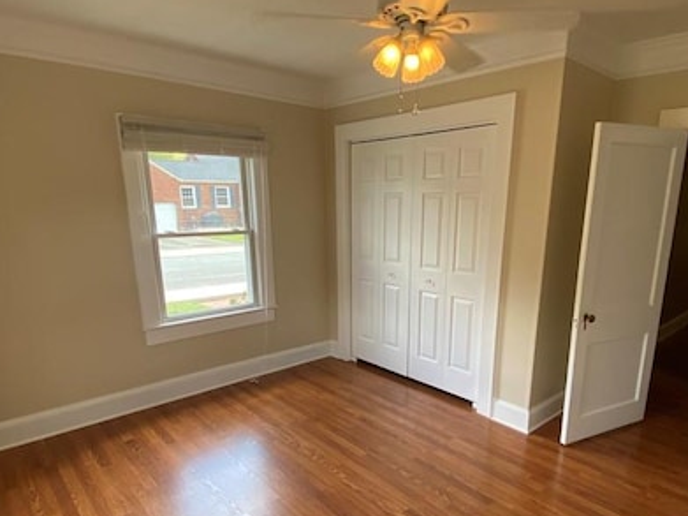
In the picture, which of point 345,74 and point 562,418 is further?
point 345,74

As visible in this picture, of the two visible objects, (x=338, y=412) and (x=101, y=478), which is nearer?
(x=101, y=478)

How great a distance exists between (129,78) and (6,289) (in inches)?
57.6

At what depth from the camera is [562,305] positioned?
296cm

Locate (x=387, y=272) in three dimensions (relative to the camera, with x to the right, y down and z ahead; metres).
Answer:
(0.37, 0.14, 3.83)

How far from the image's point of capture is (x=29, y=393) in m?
2.85

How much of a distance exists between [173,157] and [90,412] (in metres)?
1.80

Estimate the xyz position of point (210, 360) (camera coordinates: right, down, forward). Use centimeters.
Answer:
(-104, 83, 361)

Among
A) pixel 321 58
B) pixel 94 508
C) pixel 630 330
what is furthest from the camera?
pixel 321 58

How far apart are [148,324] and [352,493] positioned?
74.3 inches

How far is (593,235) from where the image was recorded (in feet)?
8.34

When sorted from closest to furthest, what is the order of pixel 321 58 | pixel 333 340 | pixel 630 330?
pixel 630 330
pixel 321 58
pixel 333 340

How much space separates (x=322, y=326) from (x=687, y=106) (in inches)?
122

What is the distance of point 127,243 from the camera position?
3.16 m

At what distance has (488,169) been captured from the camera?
9.91 ft

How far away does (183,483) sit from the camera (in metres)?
2.39

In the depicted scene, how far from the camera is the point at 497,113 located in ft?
9.49

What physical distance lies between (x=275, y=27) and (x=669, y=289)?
476 centimetres

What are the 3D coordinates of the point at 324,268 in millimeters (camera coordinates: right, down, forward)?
(-168, 129, 4277)

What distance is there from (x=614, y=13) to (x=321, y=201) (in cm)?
245

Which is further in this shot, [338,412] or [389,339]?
[389,339]

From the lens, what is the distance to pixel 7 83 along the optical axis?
2721mm

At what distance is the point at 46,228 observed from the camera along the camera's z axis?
9.41ft
